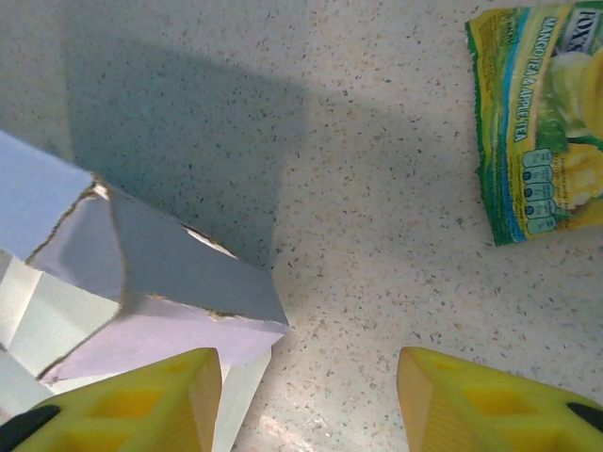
the box located at [142, 282] distance to camera	102 mm
the surface at [493, 370] distance from lens	75 mm
more remote of the packet located at [537, 122] and the surface at [543, 408]	The packet located at [537, 122]
